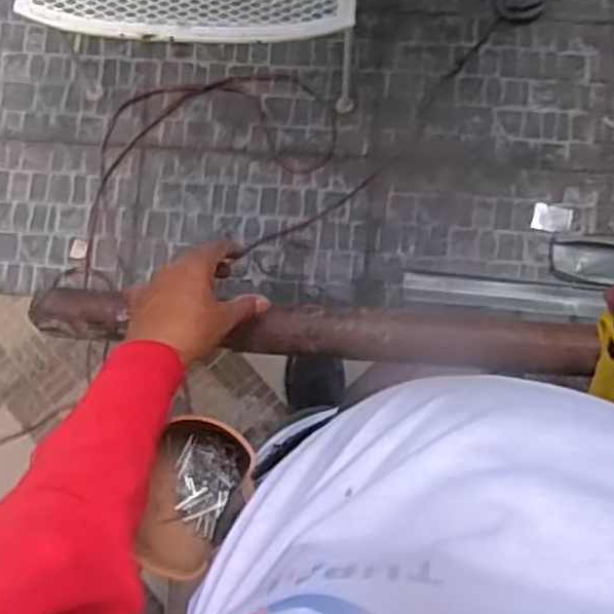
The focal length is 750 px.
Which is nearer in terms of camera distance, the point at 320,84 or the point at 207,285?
the point at 207,285

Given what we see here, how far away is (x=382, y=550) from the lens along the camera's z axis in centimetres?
28.4

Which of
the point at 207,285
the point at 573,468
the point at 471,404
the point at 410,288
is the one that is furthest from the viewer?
the point at 410,288

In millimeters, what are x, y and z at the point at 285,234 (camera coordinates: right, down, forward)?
(-41, -149, 1503)

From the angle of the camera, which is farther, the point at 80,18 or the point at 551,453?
the point at 80,18

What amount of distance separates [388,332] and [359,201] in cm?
84.5

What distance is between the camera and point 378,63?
1.50 metres

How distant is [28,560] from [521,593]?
9.72 inches

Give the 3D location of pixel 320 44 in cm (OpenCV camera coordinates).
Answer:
(2.9, -53.8, 149.4)

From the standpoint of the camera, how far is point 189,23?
1.16m

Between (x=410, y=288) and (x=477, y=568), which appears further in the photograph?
(x=410, y=288)

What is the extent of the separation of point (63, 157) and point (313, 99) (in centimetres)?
53.2

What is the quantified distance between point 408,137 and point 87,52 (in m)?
0.68

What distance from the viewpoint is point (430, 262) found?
1.49 meters

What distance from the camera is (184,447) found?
2.107ft

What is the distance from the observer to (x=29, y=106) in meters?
1.56

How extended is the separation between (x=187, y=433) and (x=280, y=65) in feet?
3.48

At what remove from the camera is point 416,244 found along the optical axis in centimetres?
149.0

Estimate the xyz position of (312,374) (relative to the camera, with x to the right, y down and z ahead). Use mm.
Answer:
(12, 121, 1440)

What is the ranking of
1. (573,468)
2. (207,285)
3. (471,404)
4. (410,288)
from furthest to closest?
(410,288) > (207,285) > (471,404) > (573,468)

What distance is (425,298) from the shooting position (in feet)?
4.93

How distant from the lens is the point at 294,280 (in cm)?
150.6

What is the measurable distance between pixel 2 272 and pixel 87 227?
0.635 ft
